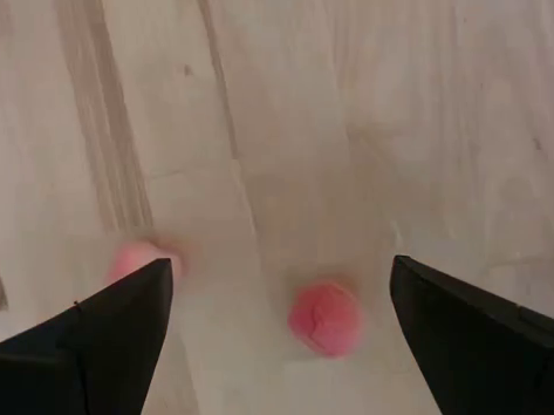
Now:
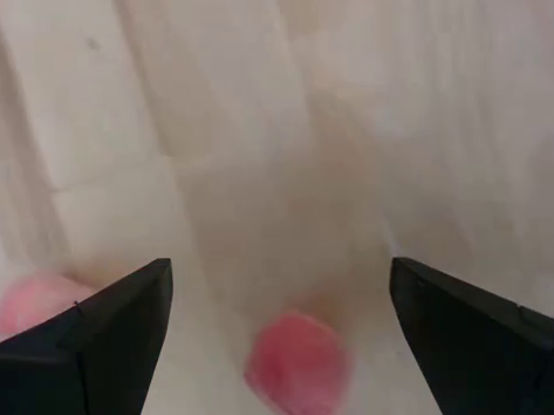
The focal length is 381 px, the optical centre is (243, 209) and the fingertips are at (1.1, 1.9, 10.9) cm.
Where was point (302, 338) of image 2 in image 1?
[333, 299]
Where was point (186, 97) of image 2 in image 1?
[255, 118]
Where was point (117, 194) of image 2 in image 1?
[195, 184]
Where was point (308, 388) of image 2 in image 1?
[336, 333]
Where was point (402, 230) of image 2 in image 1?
[405, 227]
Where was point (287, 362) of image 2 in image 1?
[322, 315]
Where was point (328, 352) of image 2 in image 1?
[350, 311]
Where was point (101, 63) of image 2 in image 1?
[192, 87]
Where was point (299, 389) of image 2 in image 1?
[329, 333]
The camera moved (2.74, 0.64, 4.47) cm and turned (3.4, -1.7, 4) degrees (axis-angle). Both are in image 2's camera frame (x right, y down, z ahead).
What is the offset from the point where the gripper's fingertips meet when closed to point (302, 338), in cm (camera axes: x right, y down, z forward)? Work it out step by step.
Same point in image 1: (333, 299)
Lens distortion: small
Without the rotation = (333, 299) rotated by (-3.4, 1.7, -4) degrees = (354, 317)
Shift in x = 354 - 302 = 52 px
Pixels from centre = 354 - 243 = 111 px
Depth = (focal length * move right - pixels from centre * move ahead) / shift = (381 * 2.74 - 111 * 4.47) / 52 = (1043.94 - 496.17) / 52 = 547.77 / 52 = 10.5 cm
Right of the camera = (x - centre x) * depth / focal length = (302 - 243) * 10.5 / 381 = 1.6 cm
Down from the camera = (y - centre y) * depth / focal length = (338 - 209) * 10.5 / 381 = 3.6 cm
Offset = (right, down, depth) - fingertips = (1.6, 3.6, 10.5) - (1.1, 1.9, 10.9) = (0.5, 1.7, -0.4) cm
Between the fingers? maybe
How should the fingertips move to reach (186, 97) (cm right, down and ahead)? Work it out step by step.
Same point in image 1: (255, 118)
Lens distortion: small
Without the rotation = (255, 118) rotated by (-3.4, 1.7, -4) degrees = (261, 140)
Shift in x = 261 - 186 = 75 px
Pixels from centre = 261 - 243 = 18 px
Depth = (focal length * move right - pixels from centre * move ahead) / shift = (381 * 2.74 - 18 * 4.47) / 75 = (1043.94 - 80.46) / 75 = 963.48 / 75 = 12.8 cm
Right of the camera = (x - centre x) * depth / focal length = (186 - 243) * 12.8 / 381 = -1.9 cm
Down from the camera = (y - centre y) * depth / focal length = (97 - 209) * 12.8 / 381 = -3.8 cm
Offset = (right, down, depth) - fingertips = (-1.9, -3.8, 12.8) - (1.1, 1.9, 10.9) = (-3.0, -5.7, 1.9) cm
Between the fingers? no
